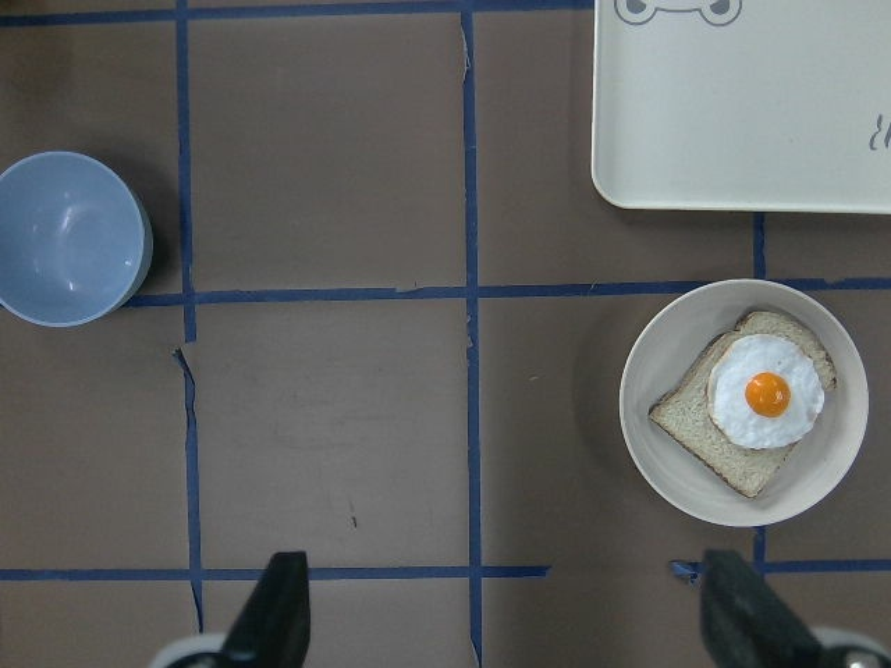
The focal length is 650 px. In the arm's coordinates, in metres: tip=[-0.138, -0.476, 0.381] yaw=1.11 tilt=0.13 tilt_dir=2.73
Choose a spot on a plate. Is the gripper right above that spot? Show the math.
Plate: pixel (655, 447)
Where the gripper would land: (471, 413)
Error right in the image ≈ 0.150 m
Error up in the image ≈ -0.029 m
Image right, in the arm's axes = (cos(yaw), sin(yaw)) = (cos(1.11), sin(1.11)) = (0.445, 0.896)
Image up, in the arm's axes = (-sin(yaw), cos(yaw)) = (-0.896, 0.445)
Move = error right × image right + error up × image up = 0.150 × (0.445, 0.896) + (-0.029) × (-0.896, 0.445) = (0.093, 0.121) m
Target = tip + move = (-0.138, -0.476) + (0.093, 0.121) = (-0.045, -0.355) m
Distance to move = √(0.093² + 0.121²) = 0.153 m
Lined up (within 0.02 m)? 0.153 ≥ 0.02, so no
